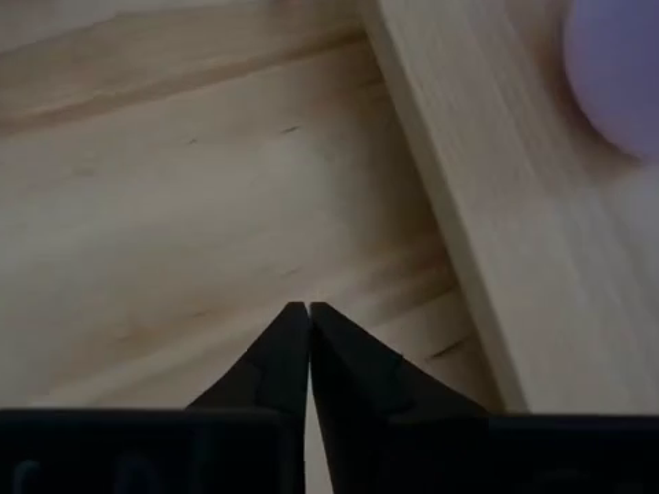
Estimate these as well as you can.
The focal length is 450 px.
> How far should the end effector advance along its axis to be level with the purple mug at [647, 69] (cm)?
~3.7 cm.
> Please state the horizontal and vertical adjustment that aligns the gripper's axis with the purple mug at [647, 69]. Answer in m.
0.095 m to the right and 0.061 m up.
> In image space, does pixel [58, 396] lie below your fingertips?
Yes.
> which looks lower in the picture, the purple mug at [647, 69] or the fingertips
The fingertips.
